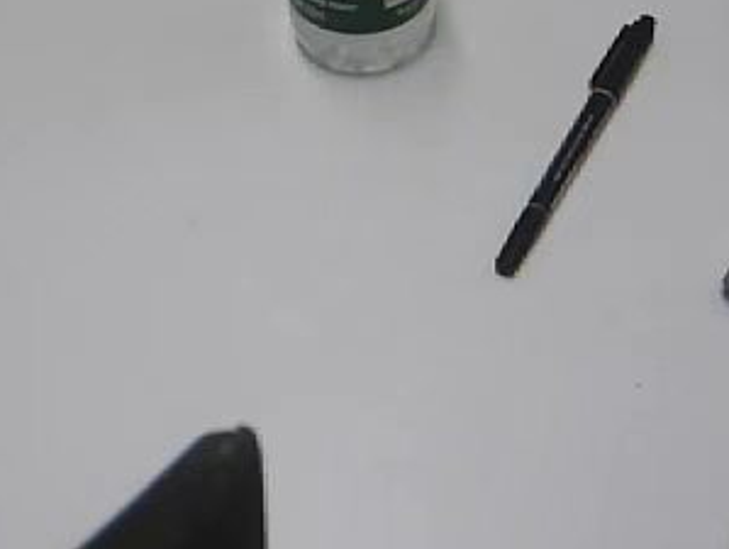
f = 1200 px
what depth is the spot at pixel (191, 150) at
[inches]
18.1 inches
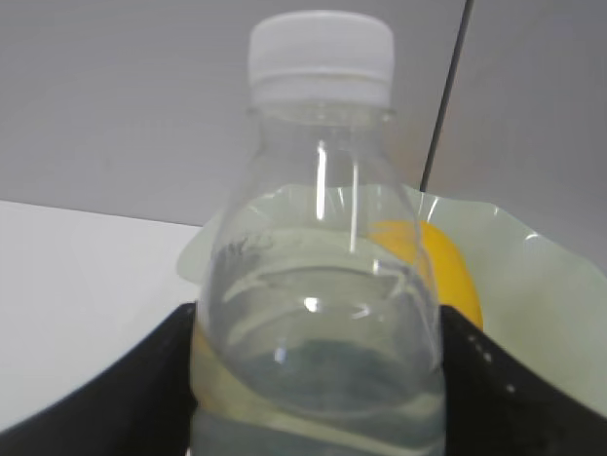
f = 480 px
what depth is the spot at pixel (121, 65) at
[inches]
11.7 inches
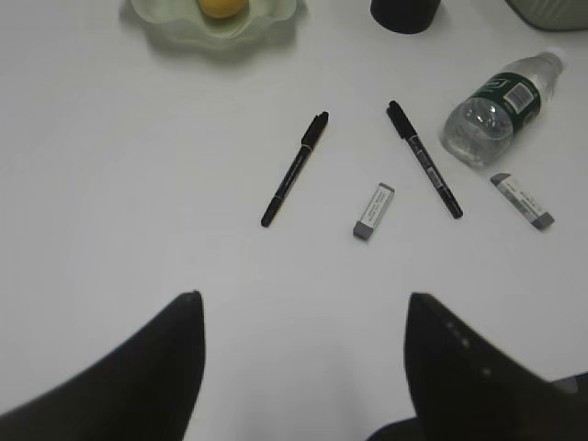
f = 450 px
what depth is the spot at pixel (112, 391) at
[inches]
2.9 inches
